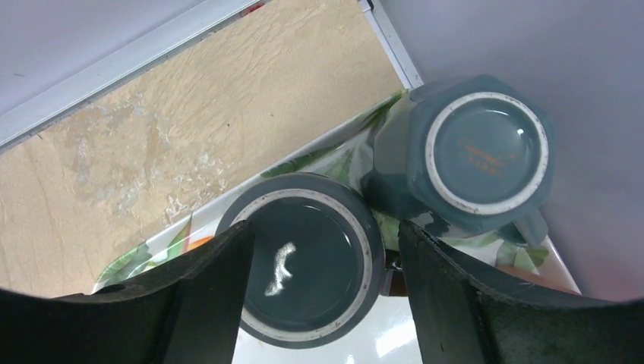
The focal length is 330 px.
Relative to the jaws, the side-to-side position of the leaf-print tray at (334, 157) is 0.3 inches to the right.
The leaf-print tray at (334, 157) lies ahead of the gripper tips, along the gripper axis, by 3.7 inches.
